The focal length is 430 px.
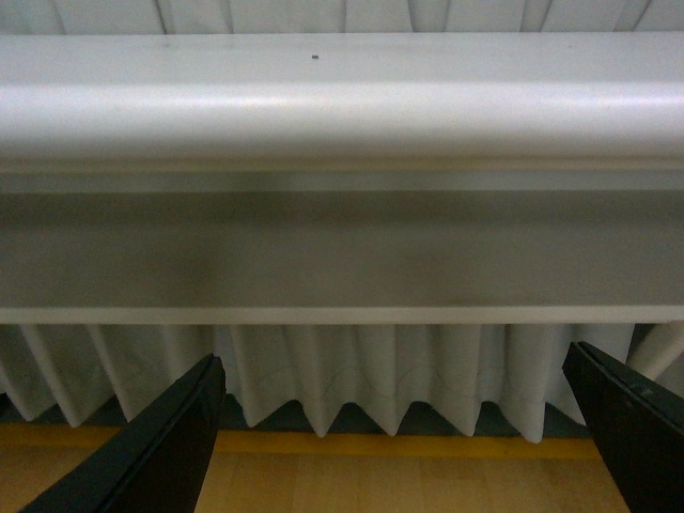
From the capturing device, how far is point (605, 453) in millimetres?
88

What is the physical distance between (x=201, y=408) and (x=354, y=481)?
78.4 cm

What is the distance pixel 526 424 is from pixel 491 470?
10.8cm

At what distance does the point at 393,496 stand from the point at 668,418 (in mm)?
795

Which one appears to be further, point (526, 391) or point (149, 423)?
point (526, 391)

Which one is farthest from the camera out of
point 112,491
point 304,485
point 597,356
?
point 304,485

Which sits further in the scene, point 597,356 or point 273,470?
point 273,470

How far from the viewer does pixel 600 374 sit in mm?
85

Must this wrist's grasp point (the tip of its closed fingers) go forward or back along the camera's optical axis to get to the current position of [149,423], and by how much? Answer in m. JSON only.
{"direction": "back", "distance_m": 0.024}

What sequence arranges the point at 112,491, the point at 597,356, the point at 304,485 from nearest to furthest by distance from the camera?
the point at 112,491 < the point at 597,356 < the point at 304,485

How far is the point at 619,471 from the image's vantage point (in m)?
0.085

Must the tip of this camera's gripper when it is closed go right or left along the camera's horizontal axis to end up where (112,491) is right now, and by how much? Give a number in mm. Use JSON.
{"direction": "left", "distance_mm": 43}

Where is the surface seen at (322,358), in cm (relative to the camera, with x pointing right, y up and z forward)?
(-3.8, -18.0, 79.3)

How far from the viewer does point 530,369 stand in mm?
781

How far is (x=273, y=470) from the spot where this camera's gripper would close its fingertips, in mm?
787

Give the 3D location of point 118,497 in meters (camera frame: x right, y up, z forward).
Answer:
(-0.035, -0.036, 0.065)

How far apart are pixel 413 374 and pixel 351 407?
0.140m

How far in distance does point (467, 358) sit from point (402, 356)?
12.1 centimetres

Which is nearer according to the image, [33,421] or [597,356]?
[597,356]

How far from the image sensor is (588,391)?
0.295 feet

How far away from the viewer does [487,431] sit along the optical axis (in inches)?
32.06

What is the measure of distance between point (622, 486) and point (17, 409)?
3.313 feet

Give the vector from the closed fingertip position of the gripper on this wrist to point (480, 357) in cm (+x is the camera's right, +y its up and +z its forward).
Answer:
(25.5, -16.0, 70.9)

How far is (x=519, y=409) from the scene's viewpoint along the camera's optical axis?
31.76 inches

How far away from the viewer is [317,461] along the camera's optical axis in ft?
2.607

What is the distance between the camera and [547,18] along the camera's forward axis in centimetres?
47.9

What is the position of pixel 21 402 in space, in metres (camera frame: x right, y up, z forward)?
(-0.610, -0.268, 0.802)
